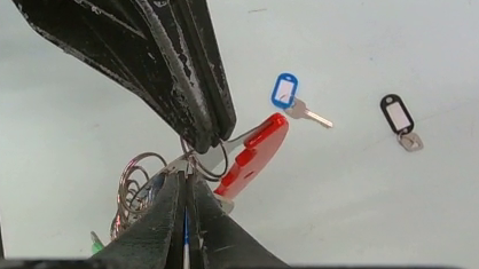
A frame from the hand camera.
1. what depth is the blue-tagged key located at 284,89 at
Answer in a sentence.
Measured from the camera, the blue-tagged key located at 284,89 is 18.7 inches away.
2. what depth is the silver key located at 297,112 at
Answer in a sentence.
Measured from the camera, the silver key located at 297,112 is 18.3 inches away.
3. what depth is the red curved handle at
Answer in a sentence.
Measured from the camera, the red curved handle is 7.0 inches away.
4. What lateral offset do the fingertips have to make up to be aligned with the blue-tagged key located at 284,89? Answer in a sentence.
The side offset from the fingertips to the blue-tagged key located at 284,89 works out to 4.0 inches to the right.
